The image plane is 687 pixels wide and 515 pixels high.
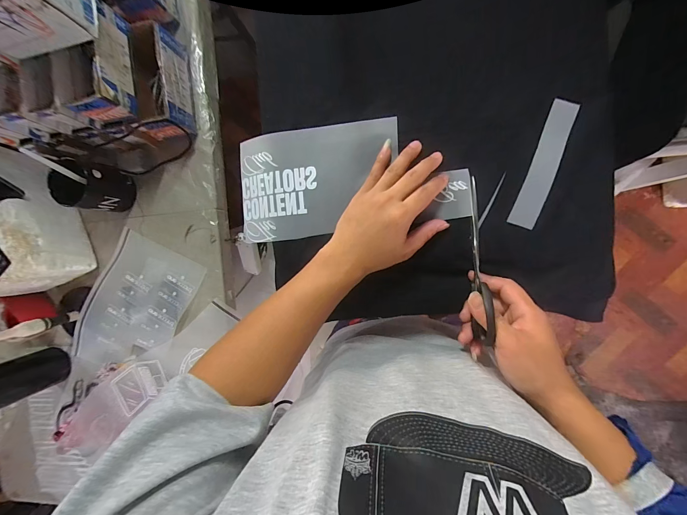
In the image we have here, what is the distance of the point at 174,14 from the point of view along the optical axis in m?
0.536

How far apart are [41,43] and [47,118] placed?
0.353 ft

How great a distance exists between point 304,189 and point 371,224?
0.117 meters

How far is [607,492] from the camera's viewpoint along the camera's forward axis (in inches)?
7.39

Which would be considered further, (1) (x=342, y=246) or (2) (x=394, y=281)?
(2) (x=394, y=281)

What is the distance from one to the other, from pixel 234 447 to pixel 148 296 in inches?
18.54

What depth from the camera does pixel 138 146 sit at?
1.943ft

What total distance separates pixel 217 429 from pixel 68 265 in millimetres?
540

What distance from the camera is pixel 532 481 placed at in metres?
0.192

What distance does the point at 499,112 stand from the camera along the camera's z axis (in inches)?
13.77

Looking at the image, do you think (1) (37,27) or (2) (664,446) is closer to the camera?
(1) (37,27)

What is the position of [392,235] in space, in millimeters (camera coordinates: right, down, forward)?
(52, -23, 317)

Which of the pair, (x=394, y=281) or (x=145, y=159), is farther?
(x=145, y=159)

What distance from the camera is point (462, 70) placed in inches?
13.93

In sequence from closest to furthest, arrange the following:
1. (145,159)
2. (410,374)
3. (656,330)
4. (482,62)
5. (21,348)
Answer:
(410,374) → (482,62) → (145,159) → (21,348) → (656,330)

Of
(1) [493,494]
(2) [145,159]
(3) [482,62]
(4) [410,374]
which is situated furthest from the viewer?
(2) [145,159]

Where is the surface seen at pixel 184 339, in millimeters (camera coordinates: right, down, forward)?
(-318, 164, 597)

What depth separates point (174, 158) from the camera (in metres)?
0.573

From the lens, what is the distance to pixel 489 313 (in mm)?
296

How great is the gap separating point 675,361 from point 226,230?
1.711 metres

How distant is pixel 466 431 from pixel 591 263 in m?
0.256

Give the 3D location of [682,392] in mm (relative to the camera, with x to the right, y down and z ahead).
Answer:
(1328, 532, 1167)

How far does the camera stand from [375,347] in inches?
15.52
